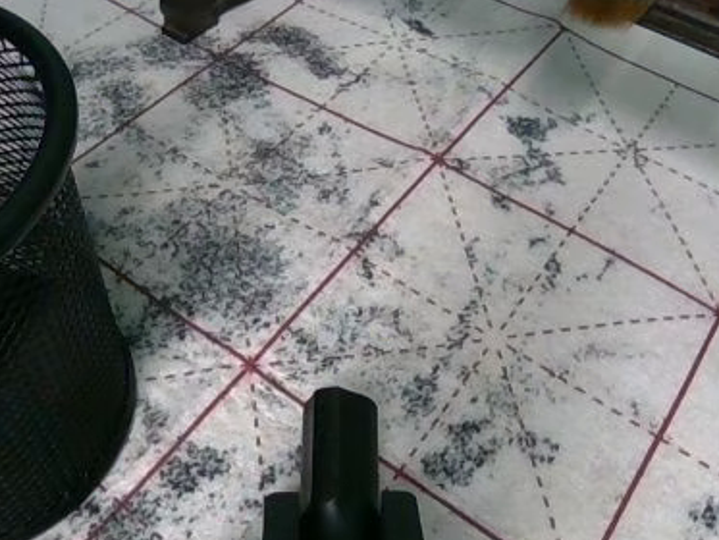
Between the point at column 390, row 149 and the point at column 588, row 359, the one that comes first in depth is the point at column 588, row 359.
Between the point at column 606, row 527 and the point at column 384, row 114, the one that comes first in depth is the point at column 606, row 527.
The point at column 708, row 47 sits 9.1 inches from the camera.
